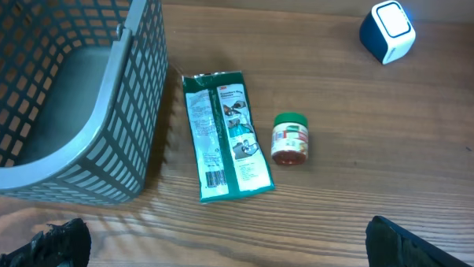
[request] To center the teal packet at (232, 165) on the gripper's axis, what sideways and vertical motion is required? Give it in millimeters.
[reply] It's 4 millimeters to the left and 180 millimeters down in the gripper's frame.
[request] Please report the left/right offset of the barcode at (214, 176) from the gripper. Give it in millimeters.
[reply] 35 millimeters to the left, approximately.
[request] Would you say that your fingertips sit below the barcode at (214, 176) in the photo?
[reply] Yes.
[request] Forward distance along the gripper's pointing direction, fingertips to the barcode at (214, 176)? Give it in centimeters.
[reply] 32.5 centimeters more.
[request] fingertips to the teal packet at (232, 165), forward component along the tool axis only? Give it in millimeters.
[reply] That'd be 344 millimeters.
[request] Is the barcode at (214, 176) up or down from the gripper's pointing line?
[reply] To aim directly at the barcode at (214, 176), the end effector must shift, in its own frame, down.
